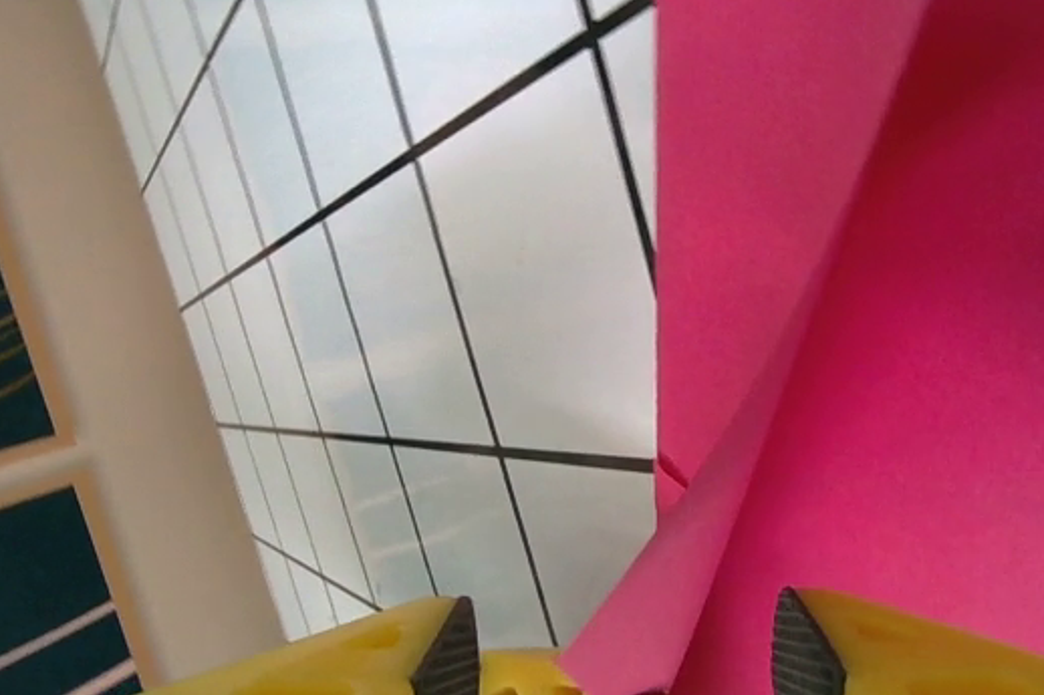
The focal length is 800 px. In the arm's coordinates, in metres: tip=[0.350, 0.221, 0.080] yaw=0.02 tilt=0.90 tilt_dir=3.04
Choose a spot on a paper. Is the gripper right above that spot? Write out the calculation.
Paper: at (924, 162)
Going straight down, the gripper lands at: (938, 452)
Offset right in the picture ≈ -0.008 m
Offset up in the picture ≈ 0.046 m
Picture right, in the arm's axes = (cos(yaw), sin(yaw)) = (cos(0.02), sin(0.02)) = (1.000, 0.020)
Picture up, in the arm's axes = (-sin(yaw), cos(yaw)) = (-0.020, 1.000)
Move = offset right × picture right + offset up × picture up = -0.008 × (1.000, 0.020) + 0.046 × (-0.020, 1.000) = (-0.009, 0.046) m
Goal = tip + move = (0.350, 0.221) + (-0.009, 0.046) = (0.341, 0.267) m
Length of the move = √((-0.009)² + 0.046²) = 0.047 m
Lined up (within 0.02 m)? 0.047 ≥ 0.02, so no
